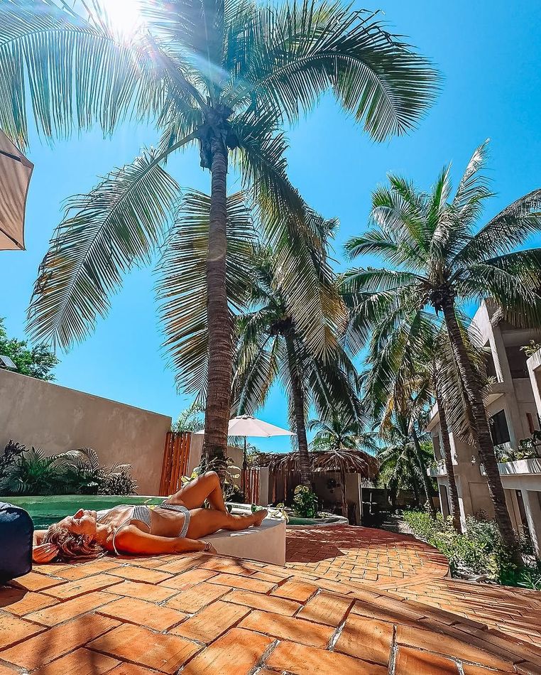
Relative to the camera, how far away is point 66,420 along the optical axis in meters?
9.30

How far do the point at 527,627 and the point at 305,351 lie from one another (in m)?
11.1

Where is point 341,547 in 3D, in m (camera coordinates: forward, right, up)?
(7.57, 1.46, -4.29)

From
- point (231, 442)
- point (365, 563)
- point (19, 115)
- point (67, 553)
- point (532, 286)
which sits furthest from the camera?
point (231, 442)

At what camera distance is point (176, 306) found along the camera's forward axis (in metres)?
6.86

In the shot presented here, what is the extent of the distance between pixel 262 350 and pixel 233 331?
8987 millimetres

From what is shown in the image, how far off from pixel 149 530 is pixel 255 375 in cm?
1232

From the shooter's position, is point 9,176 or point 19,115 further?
point 19,115

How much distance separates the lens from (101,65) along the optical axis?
546 centimetres

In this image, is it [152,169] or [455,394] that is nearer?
[152,169]

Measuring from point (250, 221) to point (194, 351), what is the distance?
9.06 feet

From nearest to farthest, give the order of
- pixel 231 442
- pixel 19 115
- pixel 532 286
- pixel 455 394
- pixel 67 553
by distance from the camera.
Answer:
1. pixel 67 553
2. pixel 19 115
3. pixel 532 286
4. pixel 455 394
5. pixel 231 442

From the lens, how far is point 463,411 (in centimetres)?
1101

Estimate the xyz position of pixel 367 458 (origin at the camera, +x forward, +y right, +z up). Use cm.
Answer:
(1645, 431, -538)

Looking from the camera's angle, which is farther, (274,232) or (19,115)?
(274,232)

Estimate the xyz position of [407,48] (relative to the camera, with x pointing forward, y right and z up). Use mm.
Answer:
(5535, 2044, 4317)

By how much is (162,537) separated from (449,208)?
1152cm

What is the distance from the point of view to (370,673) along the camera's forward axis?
1218mm

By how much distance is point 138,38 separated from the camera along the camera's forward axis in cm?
558

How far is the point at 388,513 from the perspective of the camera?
30.7 metres

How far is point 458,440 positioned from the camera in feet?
54.6

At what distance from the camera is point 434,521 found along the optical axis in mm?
17297

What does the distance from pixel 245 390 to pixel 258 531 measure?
1107 cm
